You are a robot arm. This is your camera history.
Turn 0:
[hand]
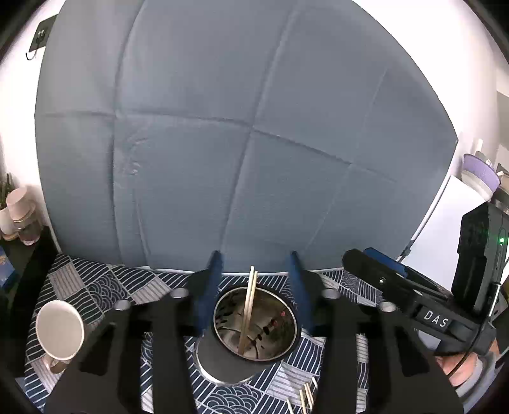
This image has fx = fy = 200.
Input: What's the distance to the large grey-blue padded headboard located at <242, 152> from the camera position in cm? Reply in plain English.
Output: Looking through the camera, the large grey-blue padded headboard located at <242, 152> is about 27.4 cm away.
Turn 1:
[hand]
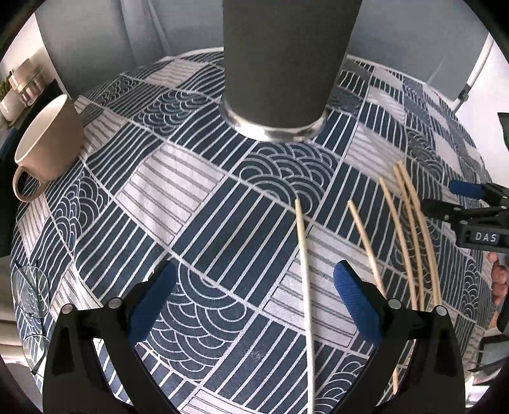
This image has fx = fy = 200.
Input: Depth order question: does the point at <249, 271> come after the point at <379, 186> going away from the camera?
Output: No.
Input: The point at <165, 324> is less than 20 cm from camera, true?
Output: Yes.
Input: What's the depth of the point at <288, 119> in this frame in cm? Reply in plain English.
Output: The camera is separated from the point at <288, 119> by 15.7 cm.
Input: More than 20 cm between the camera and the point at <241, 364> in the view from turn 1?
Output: No.
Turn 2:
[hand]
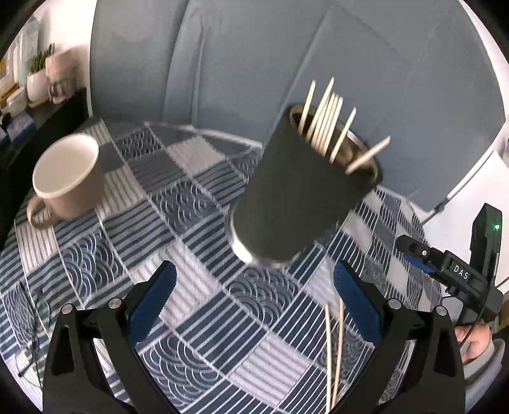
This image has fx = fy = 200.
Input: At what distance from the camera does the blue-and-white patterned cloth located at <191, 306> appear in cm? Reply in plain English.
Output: The distance between the lens and the blue-and-white patterned cloth located at <191, 306> is 17.9 cm.
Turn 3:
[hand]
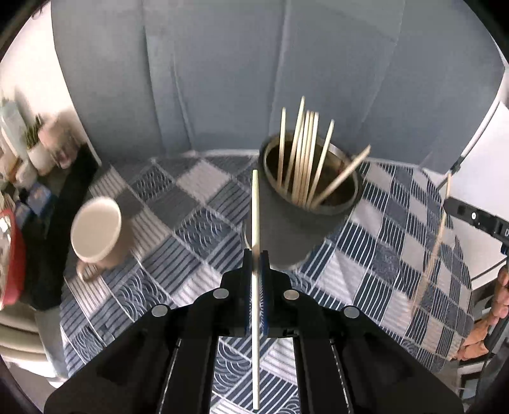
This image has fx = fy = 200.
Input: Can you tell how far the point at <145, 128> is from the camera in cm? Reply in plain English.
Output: The picture puts the point at <145, 128> at a depth of 30.8 cm.
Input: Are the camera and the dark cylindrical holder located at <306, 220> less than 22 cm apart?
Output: Yes.
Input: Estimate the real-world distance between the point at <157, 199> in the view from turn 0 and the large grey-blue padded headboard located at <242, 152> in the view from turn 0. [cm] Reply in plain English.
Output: A straight line from the point at <157, 199> in the view from turn 0 to the large grey-blue padded headboard located at <242, 152> in the view from turn 0 would be 15.0 cm long.
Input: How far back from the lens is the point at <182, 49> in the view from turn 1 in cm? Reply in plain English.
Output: The point at <182, 49> in the view from turn 1 lies at roughly 24.2 cm from the camera.
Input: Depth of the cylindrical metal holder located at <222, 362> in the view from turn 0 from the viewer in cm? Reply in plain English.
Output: The distance from the camera to the cylindrical metal holder located at <222, 362> in the view from turn 0 is 16.7 cm.
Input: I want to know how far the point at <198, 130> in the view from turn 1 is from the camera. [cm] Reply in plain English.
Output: The point at <198, 130> in the view from turn 1 appears at a camera distance of 17.2 cm.
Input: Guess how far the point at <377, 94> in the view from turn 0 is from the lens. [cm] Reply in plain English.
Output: The estimated depth of the point at <377, 94> in the view from turn 0 from the camera is 26.5 cm.
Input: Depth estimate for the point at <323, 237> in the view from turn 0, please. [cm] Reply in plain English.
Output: The depth of the point at <323, 237> in the view from turn 0 is 43.2 cm.
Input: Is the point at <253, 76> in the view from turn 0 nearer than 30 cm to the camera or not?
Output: Yes.
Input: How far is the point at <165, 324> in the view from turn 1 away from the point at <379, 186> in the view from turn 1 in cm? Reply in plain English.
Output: The distance from the point at <165, 324> in the view from turn 1 to the point at <379, 186> in the view from turn 1 is 21.3 cm.
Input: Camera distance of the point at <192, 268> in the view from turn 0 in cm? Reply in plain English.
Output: Along the camera's viewing axis, the point at <192, 268> in the view from turn 0 is 39.1 cm out.
